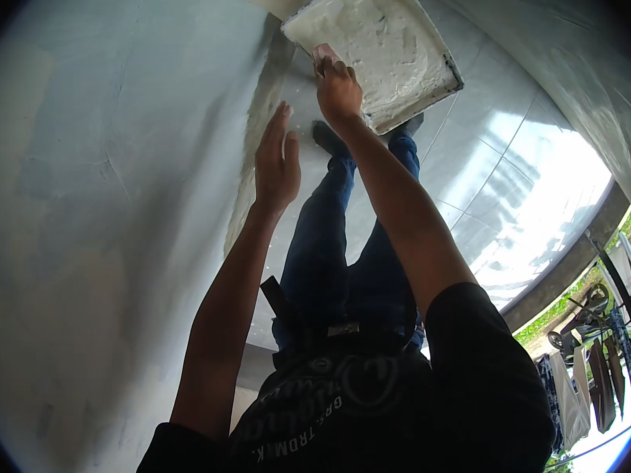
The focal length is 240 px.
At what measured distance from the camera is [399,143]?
839 millimetres

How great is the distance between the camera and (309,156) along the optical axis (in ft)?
3.47

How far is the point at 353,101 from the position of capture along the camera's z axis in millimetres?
364

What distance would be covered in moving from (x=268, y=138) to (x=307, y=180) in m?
0.81

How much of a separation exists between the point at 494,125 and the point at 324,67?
1.01 m

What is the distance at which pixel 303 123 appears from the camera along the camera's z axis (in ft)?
3.18

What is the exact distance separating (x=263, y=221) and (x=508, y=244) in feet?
7.83

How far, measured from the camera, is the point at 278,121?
31.2cm

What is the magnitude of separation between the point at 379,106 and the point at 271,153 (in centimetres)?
34.7

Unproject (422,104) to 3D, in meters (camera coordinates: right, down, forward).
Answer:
(0.254, -0.316, 0.475)

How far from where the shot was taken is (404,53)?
1.281 feet

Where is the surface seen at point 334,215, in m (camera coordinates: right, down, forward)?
(0.053, -0.060, 0.695)

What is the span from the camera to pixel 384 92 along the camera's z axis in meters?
0.47

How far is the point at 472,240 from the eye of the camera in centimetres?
125.5

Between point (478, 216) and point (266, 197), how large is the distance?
1302 millimetres

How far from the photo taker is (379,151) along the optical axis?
0.34m

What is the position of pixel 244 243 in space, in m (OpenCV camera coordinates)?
(-0.097, 0.010, 0.321)
